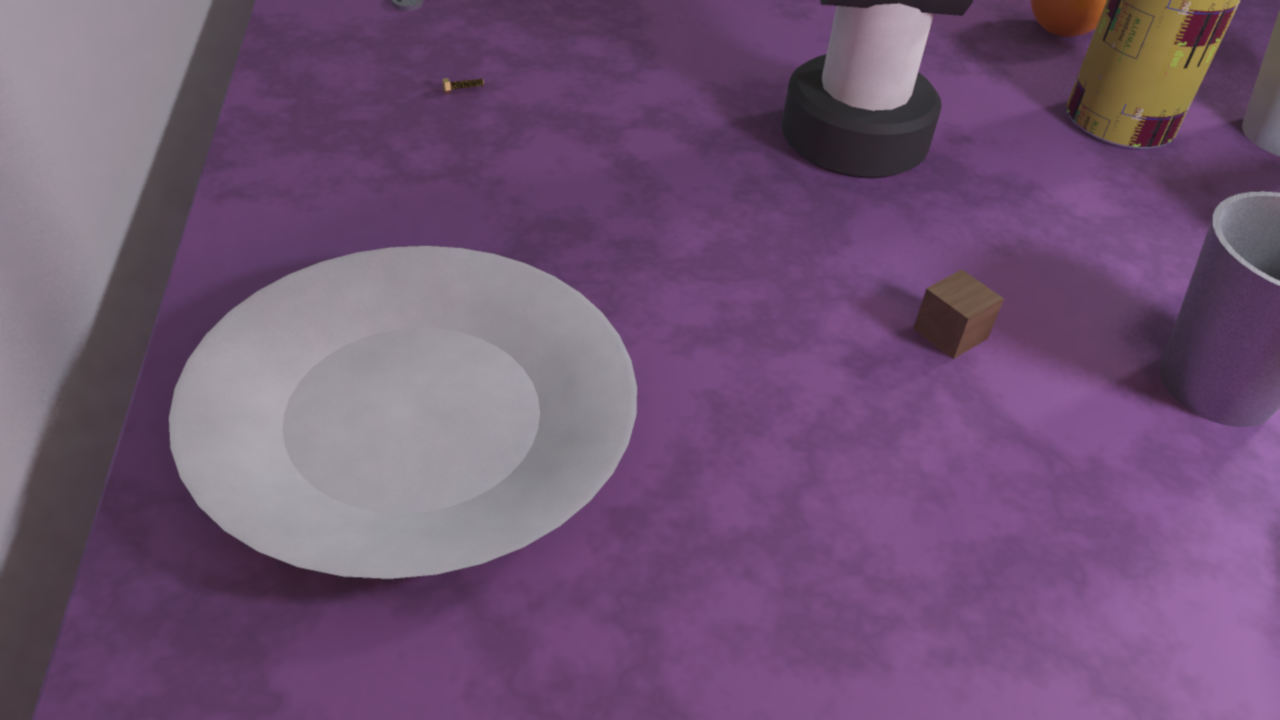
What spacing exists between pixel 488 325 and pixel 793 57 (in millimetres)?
325

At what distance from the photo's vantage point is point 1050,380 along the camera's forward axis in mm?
501

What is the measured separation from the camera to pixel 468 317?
49.4cm

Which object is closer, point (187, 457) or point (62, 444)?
point (187, 457)

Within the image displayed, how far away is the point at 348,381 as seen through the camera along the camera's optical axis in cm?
46.5

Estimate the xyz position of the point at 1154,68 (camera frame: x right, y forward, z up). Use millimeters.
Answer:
(288, 611, 163)

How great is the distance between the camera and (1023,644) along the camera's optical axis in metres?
0.399

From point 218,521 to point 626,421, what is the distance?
0.515 ft

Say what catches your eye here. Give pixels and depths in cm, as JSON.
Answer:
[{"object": "bolt", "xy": [461, 84], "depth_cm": 64.2}, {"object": "plate", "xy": [403, 412], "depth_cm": 45.4}]

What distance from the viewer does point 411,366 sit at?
1.555 feet

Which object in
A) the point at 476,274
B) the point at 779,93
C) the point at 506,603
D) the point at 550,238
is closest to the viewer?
the point at 506,603

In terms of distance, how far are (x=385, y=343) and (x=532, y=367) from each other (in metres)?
0.067

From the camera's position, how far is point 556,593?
1.315 ft

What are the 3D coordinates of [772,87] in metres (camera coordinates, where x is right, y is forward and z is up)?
(0.082, 0.675, 0.169)

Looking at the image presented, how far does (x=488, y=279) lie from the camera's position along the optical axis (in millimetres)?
502

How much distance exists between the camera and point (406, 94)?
64.0cm

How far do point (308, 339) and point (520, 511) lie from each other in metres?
0.136
